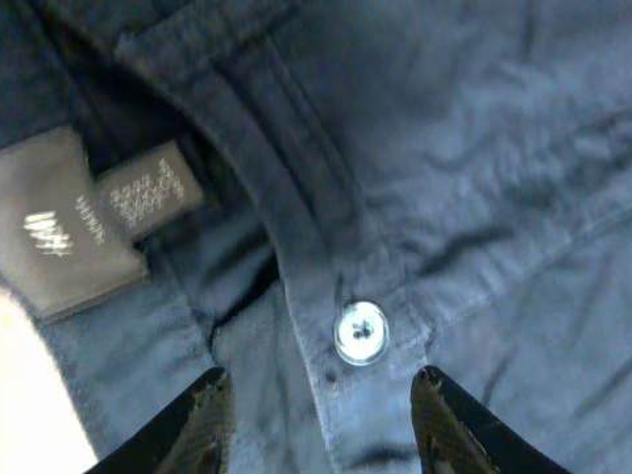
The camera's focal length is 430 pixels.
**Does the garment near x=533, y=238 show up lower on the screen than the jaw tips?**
No.

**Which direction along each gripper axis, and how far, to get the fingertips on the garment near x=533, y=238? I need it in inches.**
It needs 3.0in right, 0.2in up and 2.6in forward.

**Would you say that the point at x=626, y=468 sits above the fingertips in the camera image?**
No.

